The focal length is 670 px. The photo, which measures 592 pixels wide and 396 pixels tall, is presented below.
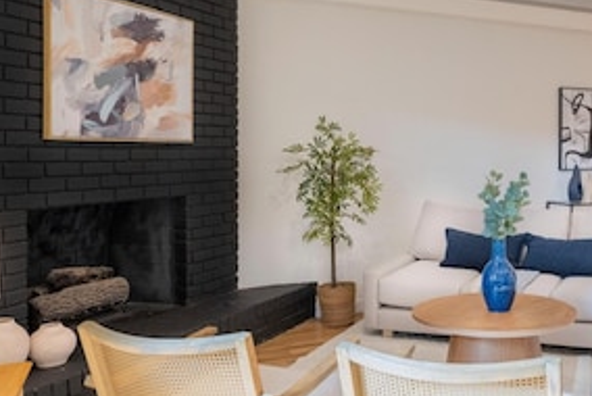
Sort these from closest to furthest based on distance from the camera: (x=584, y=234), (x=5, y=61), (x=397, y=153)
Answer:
(x=5, y=61) → (x=584, y=234) → (x=397, y=153)

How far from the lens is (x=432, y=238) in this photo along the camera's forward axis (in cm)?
487

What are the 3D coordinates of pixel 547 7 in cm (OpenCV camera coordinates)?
(224, -172, 563)

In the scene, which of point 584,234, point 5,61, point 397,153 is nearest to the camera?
point 5,61

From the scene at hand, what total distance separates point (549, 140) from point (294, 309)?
9.23ft

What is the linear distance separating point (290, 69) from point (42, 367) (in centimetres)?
270

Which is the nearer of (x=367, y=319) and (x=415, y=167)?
(x=367, y=319)

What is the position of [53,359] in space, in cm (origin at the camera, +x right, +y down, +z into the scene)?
(-108, 74, 345)

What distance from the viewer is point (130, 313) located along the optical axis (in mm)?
4440

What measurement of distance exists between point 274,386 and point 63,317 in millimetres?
1213

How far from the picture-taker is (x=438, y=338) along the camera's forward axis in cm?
456

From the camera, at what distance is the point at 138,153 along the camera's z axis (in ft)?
13.8

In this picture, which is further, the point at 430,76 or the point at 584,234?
the point at 430,76

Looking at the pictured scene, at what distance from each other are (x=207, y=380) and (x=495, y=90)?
14.7 ft

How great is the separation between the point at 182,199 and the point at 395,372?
3193mm

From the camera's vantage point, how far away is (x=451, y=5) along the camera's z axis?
5.36m

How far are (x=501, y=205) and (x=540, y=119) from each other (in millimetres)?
3005

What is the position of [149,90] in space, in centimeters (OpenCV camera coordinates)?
(-84, -65, 423)

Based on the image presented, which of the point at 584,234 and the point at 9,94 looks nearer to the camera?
the point at 9,94

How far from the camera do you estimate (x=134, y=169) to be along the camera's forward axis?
4175mm

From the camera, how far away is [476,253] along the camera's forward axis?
14.8ft

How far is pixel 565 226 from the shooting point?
456 cm

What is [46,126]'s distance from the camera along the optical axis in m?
3.63
